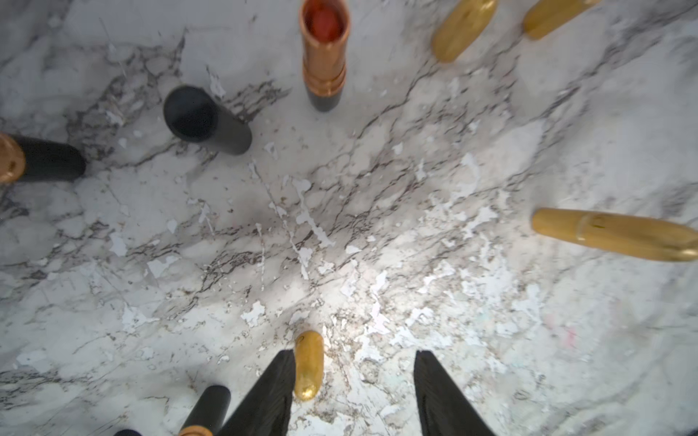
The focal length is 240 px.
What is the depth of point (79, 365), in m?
0.15
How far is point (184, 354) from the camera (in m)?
0.15
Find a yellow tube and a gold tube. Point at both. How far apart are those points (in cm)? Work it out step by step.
Yellow tube: at (309, 342), depth ≈ 15.0 cm
Gold tube: at (565, 226), depth ≈ 14.4 cm
Gap across the image ≈ 16.7 cm
Depth gap = 15.0 - 14.4 = 0.6 cm
Distance = √(gap across the image² + depth gap²) = √(16.7² + 0.6²) = 16.7 cm
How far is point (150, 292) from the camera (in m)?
0.14
